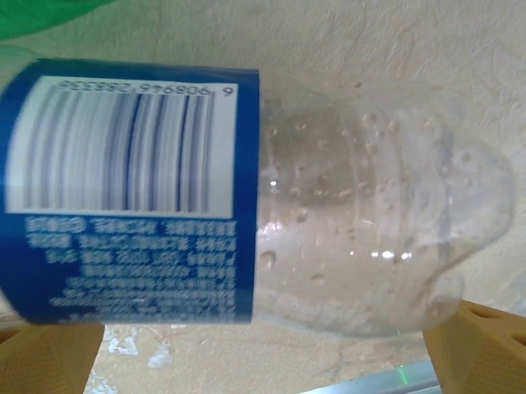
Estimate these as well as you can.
What planar move lines the claw up with the green plastic bottle, no forward motion? -> Left: 0.065 meters; up: 0.076 meters
How far is the green plastic bottle in front of your fingers, counting only the gripper's forward direction? -> Roughly 0.029 meters
